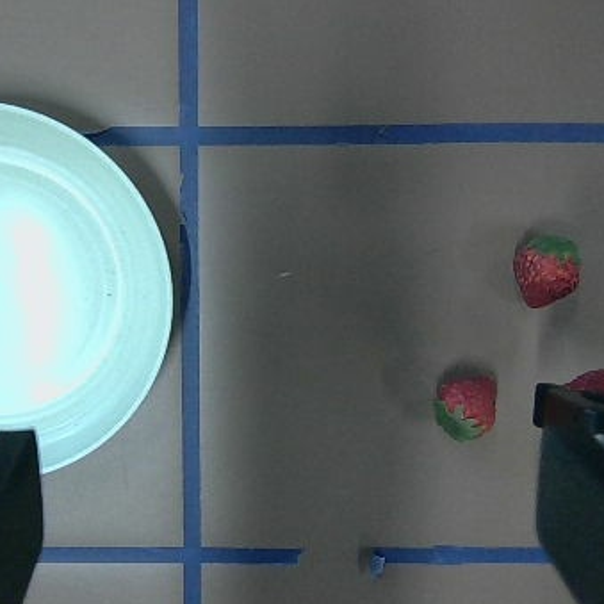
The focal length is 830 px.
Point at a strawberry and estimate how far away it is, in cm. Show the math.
Position in the image: (547, 262)
Edges: (515, 279), (578, 258)
Apparent size = sqrt((578 - 515)^2 + (279 - 258)^2) = 66 px
Actual size ≈ 3.1 cm
Depth = focal length * actual size / apparent size = 830 * 3.1 / 66 = 39.0 cm
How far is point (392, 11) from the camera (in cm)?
41.3
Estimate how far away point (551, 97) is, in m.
0.420
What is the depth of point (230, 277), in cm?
44.1
